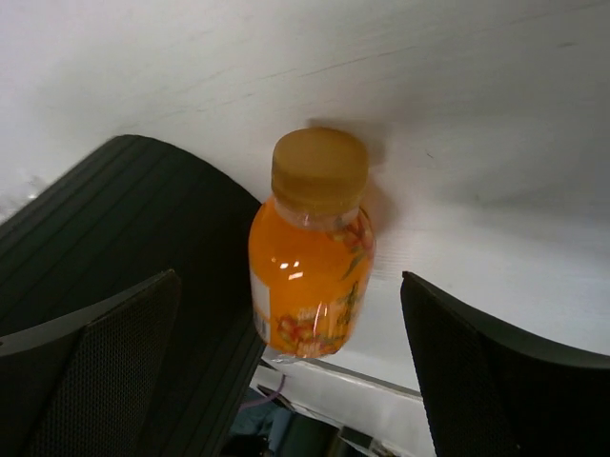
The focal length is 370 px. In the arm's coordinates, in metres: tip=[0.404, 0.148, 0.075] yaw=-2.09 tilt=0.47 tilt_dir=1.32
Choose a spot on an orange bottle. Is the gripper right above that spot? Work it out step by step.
Orange bottle: at (312, 242)
Going straight down, the gripper lands at: (310, 239)
Gap right in the picture ≈ 0.000 m
Gap up in the picture ≈ -0.002 m
Picture right, in the arm's axes = (cos(yaw), sin(yaw)) = (cos(-2.09), sin(-2.09)) = (-0.496, -0.868)
Picture up, in the arm's axes = (-sin(yaw), cos(yaw)) = (0.868, -0.496)
Move = gap right × picture right + gap up × picture up = 0.000 × (-0.496, -0.868) + (-0.002) × (0.868, -0.496) = (-0.002, 0.001) m
Target = tip + move = (0.404, 0.148) + (-0.002, 0.001) = (0.402, 0.149) m
Distance to move = √((-0.002)² + 0.001²) = 0.002 m
Lined up (within 0.02 m)? 0.002 < 0.02, so yes
